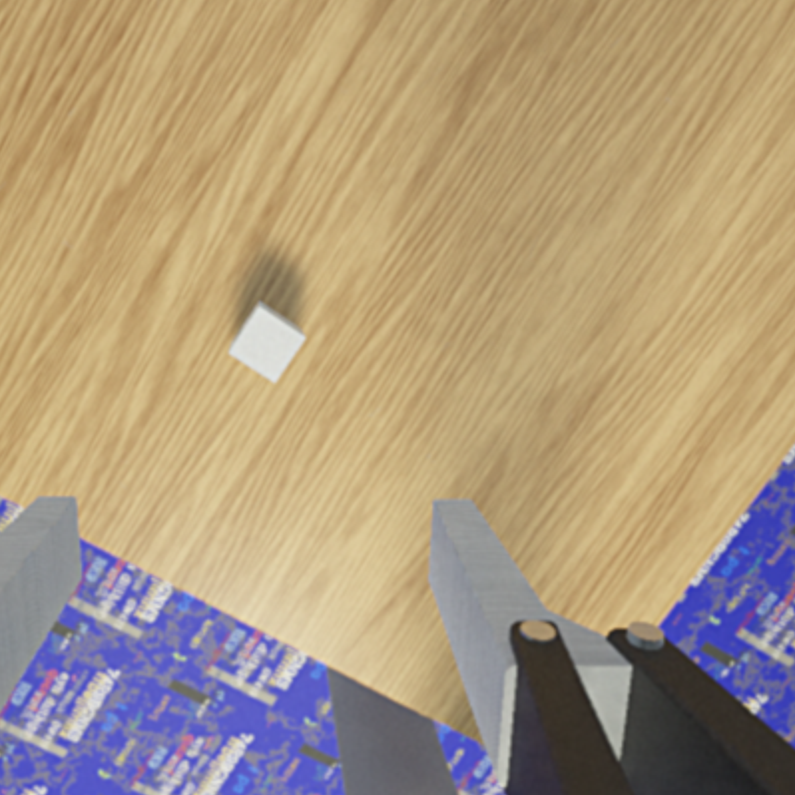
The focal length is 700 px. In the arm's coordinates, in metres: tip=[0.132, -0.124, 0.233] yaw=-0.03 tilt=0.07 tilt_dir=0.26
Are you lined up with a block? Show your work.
Block: pixel (267, 341)
Where the gripper would land: (258, 352)
Offset right in the picture ≈ 0.006 m
Offset up in the picture ≈ 0.006 m
Picture right, in the arm's axes = (cos(yaw), sin(yaw)) = (cos(-0.03), sin(-0.03)) = (1.000, -0.030)
Picture up, in the arm's axes = (-sin(yaw), cos(yaw)) = (0.030, 1.000)
Move = offset right × picture right + offset up × picture up = 0.006 × (1.000, -0.030) + 0.006 × (0.030, 1.000) = (0.006, 0.006) m
Goal = tip + move = (0.132, -0.124) + (0.006, 0.006) = (0.138, -0.118) m
Distance to move = √(0.006² + 0.006²) = 0.008 m
Lined up (within 0.02 m)? 0.008 < 0.02, so yes
